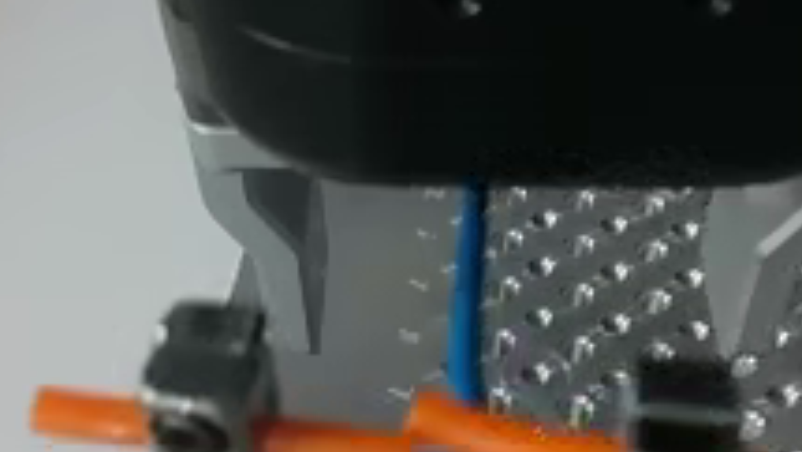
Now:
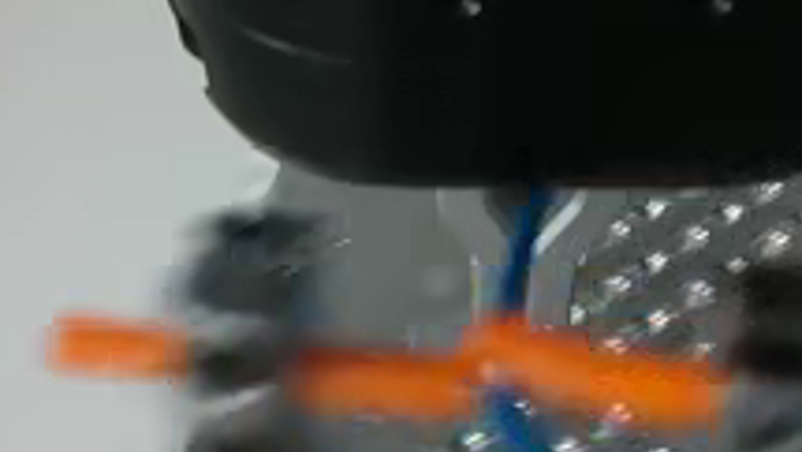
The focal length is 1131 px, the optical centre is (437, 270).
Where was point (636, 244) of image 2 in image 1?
[600, 304]
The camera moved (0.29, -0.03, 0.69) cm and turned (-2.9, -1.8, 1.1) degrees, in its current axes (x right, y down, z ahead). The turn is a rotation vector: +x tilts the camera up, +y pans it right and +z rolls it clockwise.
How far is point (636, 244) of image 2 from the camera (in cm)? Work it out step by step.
In image 1: (600, 304)
Lens distortion: small
Corrected for the turn = (600, 304) rotated by (2.9, 1.8, -1.1) degrees = (636, 243)
Shift in y = 243 - 244 = -1 px, too small to triangulate
Depth: about 29.2 cm
